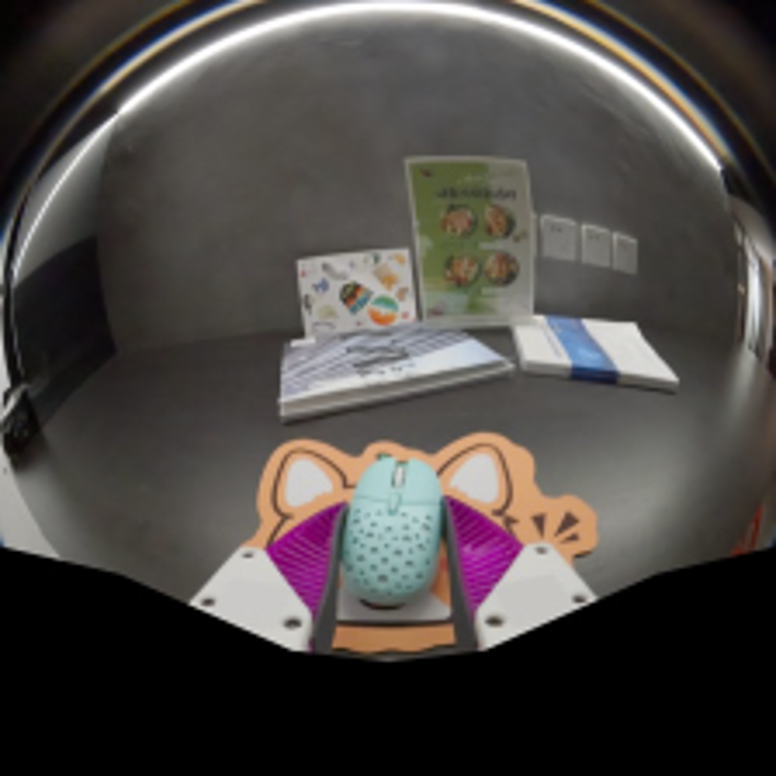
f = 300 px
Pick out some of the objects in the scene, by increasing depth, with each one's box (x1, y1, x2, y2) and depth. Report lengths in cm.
- orange cat-shaped mouse pad: [236, 433, 599, 655]; 23.3 cm
- white book: [277, 326, 516, 423]; 38.8 cm
- white book: [513, 315, 679, 391]; 42.1 cm
- green menu poster: [405, 156, 534, 326]; 43.1 cm
- white book: [298, 249, 416, 340]; 53.6 cm

